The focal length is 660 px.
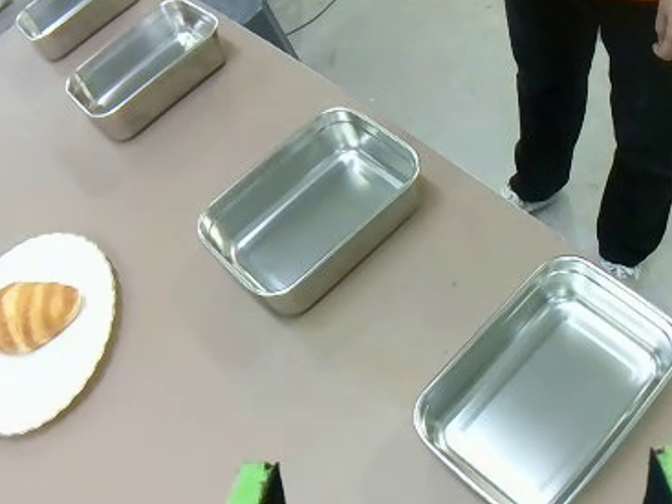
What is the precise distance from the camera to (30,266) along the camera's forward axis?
0.67 metres

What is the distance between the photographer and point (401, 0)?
86.17 inches

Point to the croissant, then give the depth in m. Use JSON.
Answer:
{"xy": [24, 314], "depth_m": 0.608}

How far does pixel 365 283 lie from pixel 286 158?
0.466ft

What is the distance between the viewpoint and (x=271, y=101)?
28.34 inches

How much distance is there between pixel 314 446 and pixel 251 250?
20.1 centimetres

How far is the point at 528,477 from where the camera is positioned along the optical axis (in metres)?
0.45

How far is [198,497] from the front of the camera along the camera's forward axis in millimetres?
505

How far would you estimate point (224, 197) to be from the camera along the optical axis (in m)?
0.59

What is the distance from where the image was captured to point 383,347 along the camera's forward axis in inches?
21.07

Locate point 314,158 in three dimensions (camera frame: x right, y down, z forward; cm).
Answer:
(-2.2, -9.0, 63.5)

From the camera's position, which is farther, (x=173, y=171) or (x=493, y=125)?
(x=493, y=125)

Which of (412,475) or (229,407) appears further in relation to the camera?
(229,407)

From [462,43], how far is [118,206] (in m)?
1.57

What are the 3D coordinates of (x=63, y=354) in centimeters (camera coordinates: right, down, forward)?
(-26.6, 9.5, 60.1)

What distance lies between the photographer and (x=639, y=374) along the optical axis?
468 mm

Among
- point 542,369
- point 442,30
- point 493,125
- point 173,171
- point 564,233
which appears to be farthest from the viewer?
point 442,30

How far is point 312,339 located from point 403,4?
1.88 m
